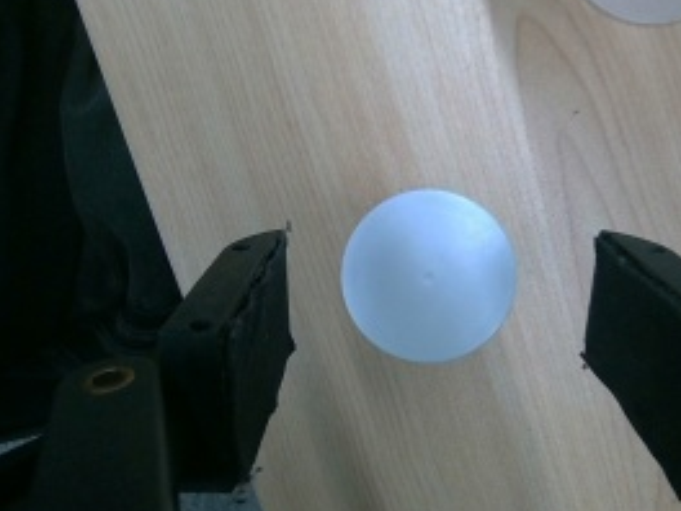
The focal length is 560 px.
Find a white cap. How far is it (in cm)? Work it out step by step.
Pixel: (426, 256)
Endpoints: (341, 276), (514, 276)
Size in pixels = 514 − 341 = 173 px
Real size ≈ 4.0 cm
Distance from the camera = focal length × real size / size in pixels = 560 × 4.0 / 173 = 12.9 cm
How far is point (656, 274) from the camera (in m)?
0.082
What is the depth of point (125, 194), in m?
0.256
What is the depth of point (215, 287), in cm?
8.1
